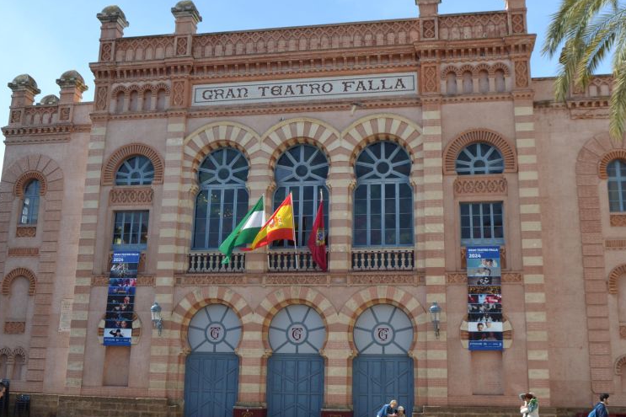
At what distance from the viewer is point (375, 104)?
2591cm

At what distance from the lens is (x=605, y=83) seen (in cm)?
2560

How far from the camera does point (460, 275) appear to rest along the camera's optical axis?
23890 millimetres

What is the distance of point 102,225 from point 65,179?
3127 mm

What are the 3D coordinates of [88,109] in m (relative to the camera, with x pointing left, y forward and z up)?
(9.03, 29.26, 3.96)

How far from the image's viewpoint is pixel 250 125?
26.8 metres

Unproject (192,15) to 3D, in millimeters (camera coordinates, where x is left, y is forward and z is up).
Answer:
(4662, 28158, 7466)

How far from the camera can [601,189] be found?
2484cm

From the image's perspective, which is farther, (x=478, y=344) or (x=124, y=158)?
(x=124, y=158)

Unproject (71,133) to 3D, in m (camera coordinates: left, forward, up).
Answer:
(9.64, 29.05, 2.99)

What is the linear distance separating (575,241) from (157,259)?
14.4 meters

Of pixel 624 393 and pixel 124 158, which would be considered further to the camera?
pixel 124 158

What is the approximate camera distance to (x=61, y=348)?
88.3ft

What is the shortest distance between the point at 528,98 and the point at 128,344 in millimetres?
16190

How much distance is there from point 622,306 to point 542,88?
798cm

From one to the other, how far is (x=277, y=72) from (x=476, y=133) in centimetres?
763

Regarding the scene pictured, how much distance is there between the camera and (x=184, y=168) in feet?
87.6

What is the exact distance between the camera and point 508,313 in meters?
23.4

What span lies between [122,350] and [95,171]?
6.76 m

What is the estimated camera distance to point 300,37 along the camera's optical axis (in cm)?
2711
